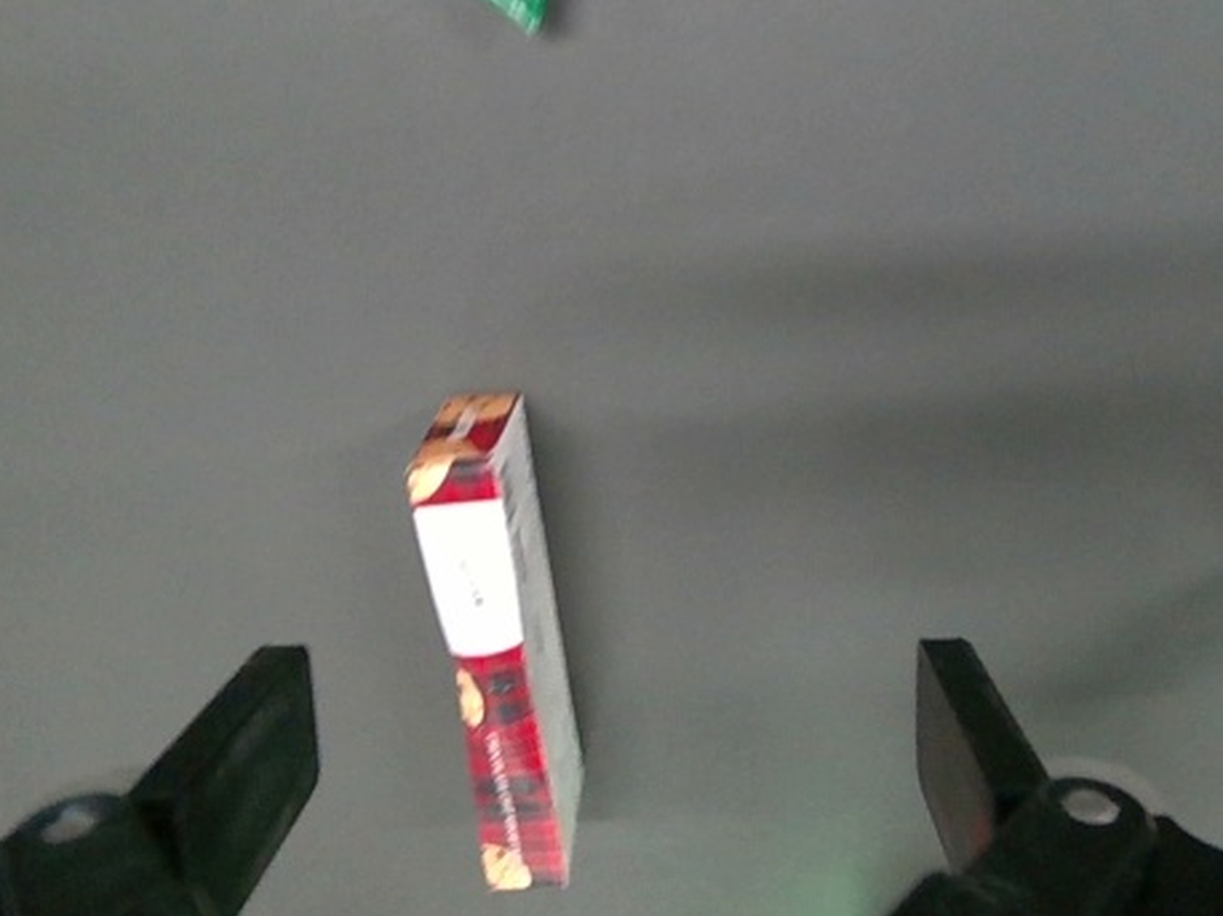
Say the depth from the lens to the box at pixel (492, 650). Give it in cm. 48.3
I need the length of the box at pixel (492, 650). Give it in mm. 256
